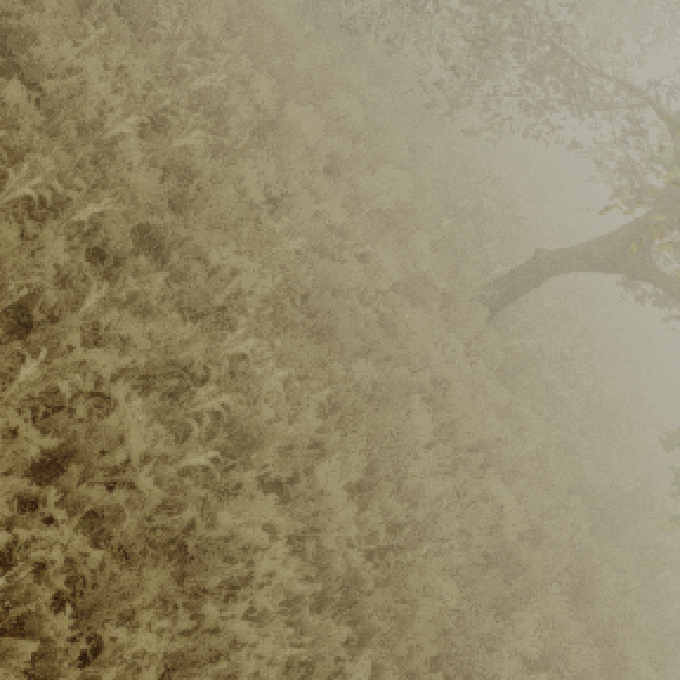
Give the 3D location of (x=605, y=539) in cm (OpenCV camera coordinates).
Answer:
(365, 265, 1097)

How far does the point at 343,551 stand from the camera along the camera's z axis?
20.1 ft

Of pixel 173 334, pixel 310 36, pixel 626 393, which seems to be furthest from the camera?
pixel 626 393

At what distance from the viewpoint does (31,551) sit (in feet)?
13.6

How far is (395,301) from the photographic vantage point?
914 centimetres

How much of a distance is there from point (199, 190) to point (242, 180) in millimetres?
1017

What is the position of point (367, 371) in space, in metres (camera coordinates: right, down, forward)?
(0.27, 0.27, 7.65)

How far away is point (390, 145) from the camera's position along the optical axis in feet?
36.2

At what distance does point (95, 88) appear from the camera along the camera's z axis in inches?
221

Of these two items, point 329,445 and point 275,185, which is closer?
point 329,445

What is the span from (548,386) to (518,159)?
31.3 feet

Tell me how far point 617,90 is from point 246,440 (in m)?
9.28

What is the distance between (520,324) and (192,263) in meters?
6.90

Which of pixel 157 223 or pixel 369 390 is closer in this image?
pixel 157 223

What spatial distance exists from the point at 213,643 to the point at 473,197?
9471mm

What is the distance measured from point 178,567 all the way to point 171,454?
0.74 metres

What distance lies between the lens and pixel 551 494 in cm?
981

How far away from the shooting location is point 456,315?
10.3 meters

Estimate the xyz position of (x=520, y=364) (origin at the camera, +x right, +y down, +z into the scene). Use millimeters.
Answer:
(2649, 291, 11324)

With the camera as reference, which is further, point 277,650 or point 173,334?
point 173,334

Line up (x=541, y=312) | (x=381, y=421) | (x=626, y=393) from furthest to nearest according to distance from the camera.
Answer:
(x=626, y=393)
(x=541, y=312)
(x=381, y=421)

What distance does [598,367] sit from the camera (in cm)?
1519

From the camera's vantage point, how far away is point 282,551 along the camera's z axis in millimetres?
5000
